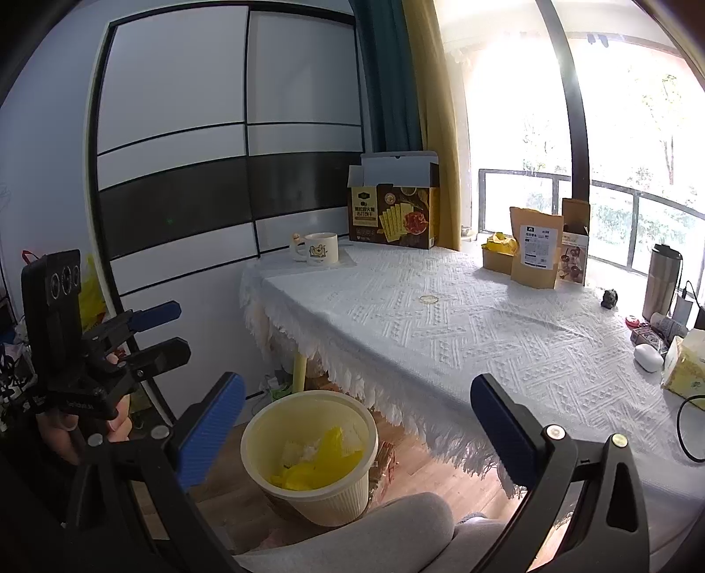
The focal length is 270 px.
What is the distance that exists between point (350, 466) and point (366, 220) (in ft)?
2.71

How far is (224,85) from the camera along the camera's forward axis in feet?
2.13

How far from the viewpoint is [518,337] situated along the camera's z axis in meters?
0.37

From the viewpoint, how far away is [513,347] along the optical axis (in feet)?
1.14

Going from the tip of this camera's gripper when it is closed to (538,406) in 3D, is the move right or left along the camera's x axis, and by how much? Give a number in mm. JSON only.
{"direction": "right", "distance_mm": 205}

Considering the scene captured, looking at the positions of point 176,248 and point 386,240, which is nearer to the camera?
point 176,248

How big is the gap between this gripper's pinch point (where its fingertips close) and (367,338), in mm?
284

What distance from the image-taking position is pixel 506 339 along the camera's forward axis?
0.37 metres

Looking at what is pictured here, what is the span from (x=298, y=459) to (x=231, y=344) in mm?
680

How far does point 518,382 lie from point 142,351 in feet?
1.23

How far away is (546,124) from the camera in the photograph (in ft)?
5.11

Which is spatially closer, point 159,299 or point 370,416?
point 370,416

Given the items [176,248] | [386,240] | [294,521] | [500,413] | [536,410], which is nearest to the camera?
[500,413]

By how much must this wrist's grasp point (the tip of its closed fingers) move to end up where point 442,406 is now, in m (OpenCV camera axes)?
(0.101, 0.094, 0.159)

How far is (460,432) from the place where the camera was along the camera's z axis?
10.58 inches

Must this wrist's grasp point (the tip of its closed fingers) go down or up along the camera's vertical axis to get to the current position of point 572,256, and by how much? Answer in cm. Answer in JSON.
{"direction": "up", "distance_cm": 13.3}

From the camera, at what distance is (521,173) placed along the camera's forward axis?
1935 millimetres

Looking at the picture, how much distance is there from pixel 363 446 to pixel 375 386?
4.57 inches

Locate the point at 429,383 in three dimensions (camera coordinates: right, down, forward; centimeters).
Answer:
(9.0, 10.7, 30.7)

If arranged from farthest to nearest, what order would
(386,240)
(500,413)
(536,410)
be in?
(386,240), (536,410), (500,413)

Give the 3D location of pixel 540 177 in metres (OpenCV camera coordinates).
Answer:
(1.608, -1.026, 1.788)

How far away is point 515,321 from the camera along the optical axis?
0.42 meters

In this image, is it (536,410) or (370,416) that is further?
(370,416)

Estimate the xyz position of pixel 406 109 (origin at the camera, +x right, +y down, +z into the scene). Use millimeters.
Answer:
(191, -698, 834)

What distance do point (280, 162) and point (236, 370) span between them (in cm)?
83.5

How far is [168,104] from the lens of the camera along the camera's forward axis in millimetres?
559

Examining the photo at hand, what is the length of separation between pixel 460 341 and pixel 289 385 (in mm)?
802
